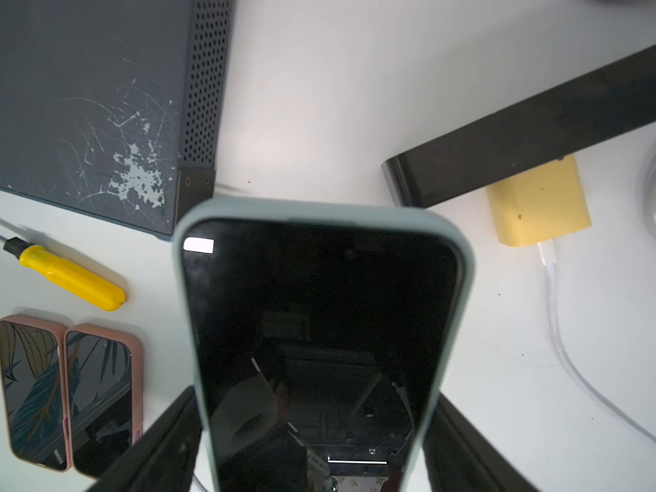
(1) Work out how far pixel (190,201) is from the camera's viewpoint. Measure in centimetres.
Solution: 18.3 centimetres
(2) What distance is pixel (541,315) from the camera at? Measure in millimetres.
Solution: 202 millimetres
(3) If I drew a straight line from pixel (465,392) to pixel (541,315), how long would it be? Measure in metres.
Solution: 0.074 metres
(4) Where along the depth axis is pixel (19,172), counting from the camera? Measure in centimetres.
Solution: 17.8 centimetres
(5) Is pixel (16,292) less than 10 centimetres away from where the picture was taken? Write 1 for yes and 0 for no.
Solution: 0
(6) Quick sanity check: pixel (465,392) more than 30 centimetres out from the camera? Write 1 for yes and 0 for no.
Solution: 0
